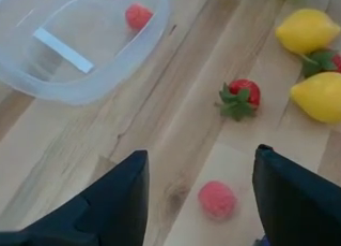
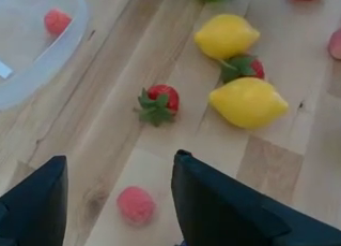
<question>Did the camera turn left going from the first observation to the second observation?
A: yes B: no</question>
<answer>B</answer>
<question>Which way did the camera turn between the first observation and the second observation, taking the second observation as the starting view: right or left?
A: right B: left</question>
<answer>B</answer>
